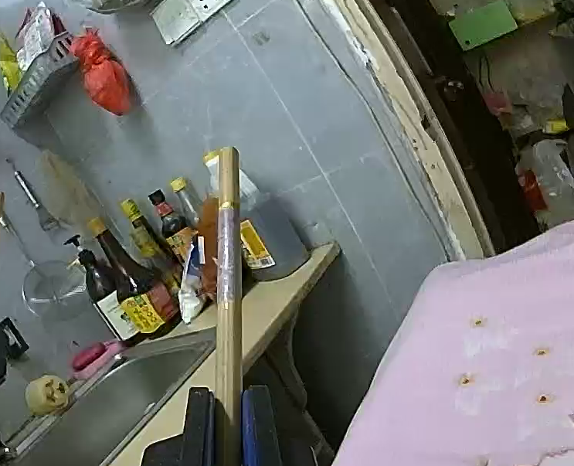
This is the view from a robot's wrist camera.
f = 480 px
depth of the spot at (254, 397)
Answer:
About 10.7 cm from the camera.
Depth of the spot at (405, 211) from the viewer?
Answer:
It's 78.7 cm away.
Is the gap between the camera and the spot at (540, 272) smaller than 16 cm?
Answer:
No
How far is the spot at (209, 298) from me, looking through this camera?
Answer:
Its depth is about 94.2 cm.
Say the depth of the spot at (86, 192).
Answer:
Estimated at 107.7 cm.
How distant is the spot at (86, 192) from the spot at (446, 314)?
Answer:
Just about 92.4 cm.
